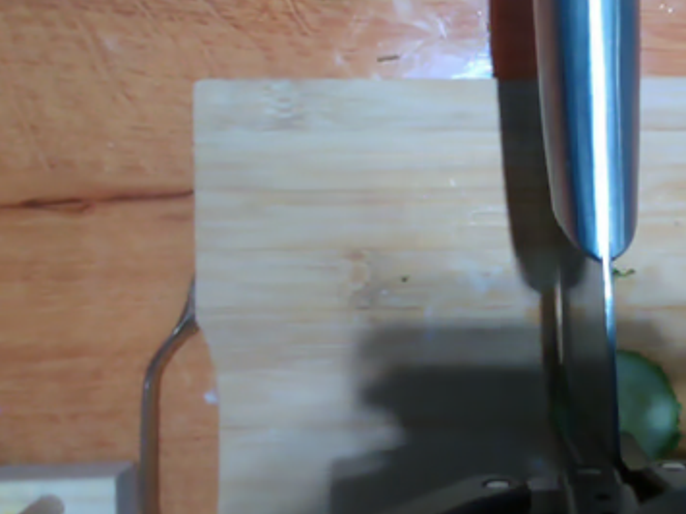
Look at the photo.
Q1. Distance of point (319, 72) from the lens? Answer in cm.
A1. 29.9

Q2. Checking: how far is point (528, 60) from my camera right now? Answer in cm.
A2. 29.0

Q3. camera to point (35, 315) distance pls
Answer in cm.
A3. 31.2

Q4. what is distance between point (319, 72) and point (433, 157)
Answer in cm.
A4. 5.2

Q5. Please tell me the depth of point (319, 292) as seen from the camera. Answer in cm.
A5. 28.3

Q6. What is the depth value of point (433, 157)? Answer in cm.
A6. 27.8

